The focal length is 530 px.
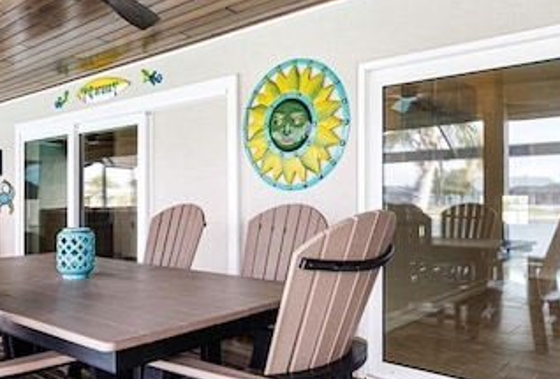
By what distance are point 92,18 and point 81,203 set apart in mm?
2548

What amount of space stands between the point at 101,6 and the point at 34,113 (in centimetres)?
316

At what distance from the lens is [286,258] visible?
292 centimetres

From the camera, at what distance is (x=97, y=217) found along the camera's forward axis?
5459mm

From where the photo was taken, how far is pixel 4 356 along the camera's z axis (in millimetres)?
2200

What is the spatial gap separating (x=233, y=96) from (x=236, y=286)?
2.07 m

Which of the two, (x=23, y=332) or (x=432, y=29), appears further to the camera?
(x=432, y=29)

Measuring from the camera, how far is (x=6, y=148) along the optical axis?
6.28 m

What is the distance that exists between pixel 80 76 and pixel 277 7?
8.55ft

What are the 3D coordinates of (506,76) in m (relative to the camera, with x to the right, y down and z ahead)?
(1.21, -0.61, 3.09)

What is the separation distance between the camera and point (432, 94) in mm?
3345

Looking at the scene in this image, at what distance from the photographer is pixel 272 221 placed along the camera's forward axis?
3087mm

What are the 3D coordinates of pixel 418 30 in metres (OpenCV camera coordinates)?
(0.79, -0.93, 3.26)

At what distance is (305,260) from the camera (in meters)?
1.45

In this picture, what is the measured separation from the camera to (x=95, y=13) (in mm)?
3415

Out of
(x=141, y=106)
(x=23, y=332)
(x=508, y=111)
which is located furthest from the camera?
(x=141, y=106)

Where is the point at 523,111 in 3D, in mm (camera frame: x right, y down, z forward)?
(1279, -409, 3037)

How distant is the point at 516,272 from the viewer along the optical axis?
9.99 feet

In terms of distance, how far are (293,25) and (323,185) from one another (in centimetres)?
115

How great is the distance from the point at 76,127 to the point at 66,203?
2.95 feet

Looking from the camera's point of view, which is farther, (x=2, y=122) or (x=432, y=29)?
(x=2, y=122)

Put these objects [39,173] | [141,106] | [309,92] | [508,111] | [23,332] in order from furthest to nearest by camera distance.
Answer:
[39,173] → [141,106] → [309,92] → [508,111] → [23,332]

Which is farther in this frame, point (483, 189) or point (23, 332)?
point (483, 189)
